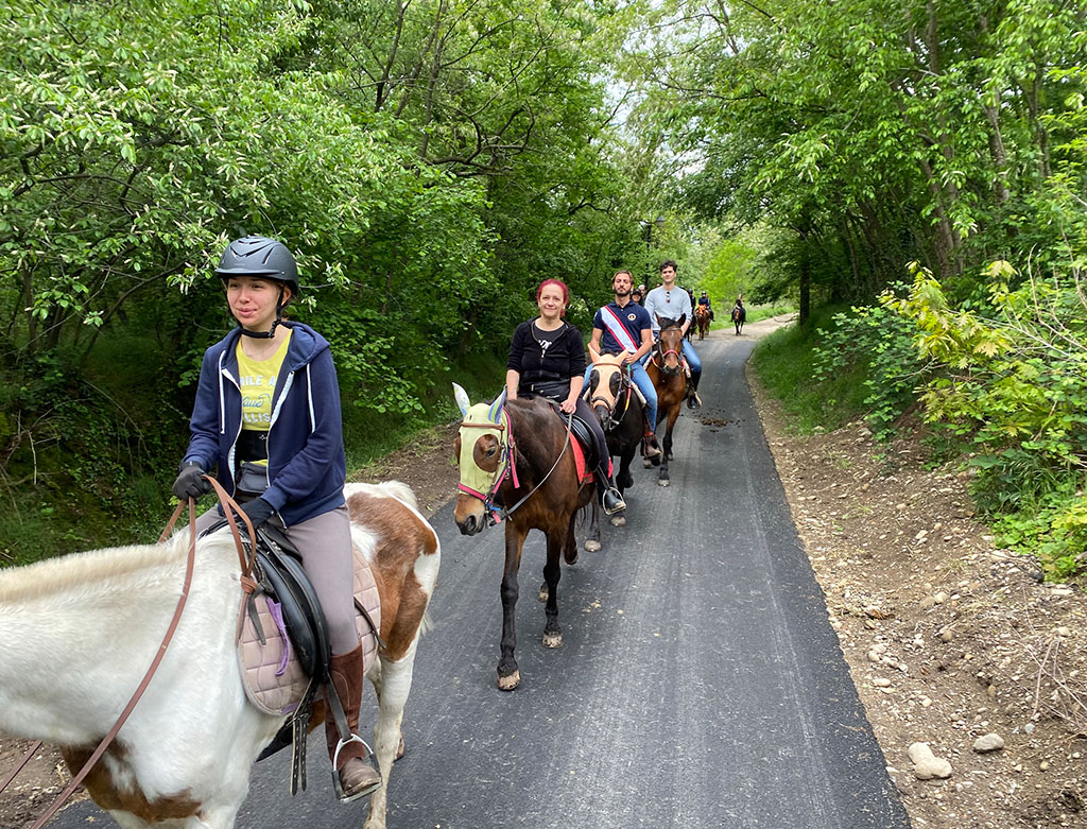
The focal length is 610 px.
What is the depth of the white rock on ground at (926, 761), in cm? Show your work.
Endpoints: (909, 745), (947, 778)
Physical size ≈ 26.9 cm
Size in the image = √((947 − 909)² + (778 − 745)²) = 50 px
Distance from the camera = focal length × physical size ÷ size in the image = 610 × 26.9 ÷ 50 = 328.2 cm
